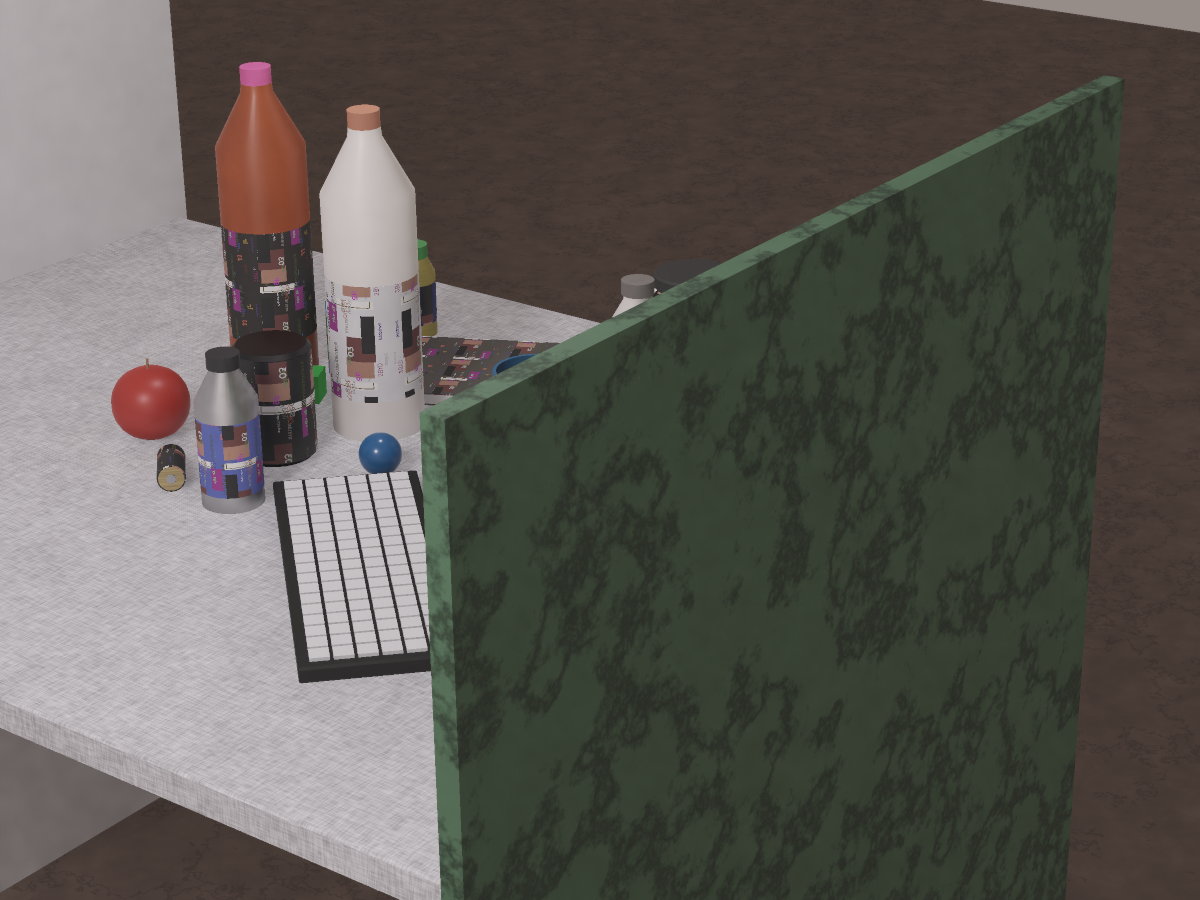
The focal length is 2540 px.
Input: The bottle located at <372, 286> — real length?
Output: 1 foot
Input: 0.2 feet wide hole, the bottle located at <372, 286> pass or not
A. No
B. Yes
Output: A
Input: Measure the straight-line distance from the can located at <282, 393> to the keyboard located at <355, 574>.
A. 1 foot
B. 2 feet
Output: A
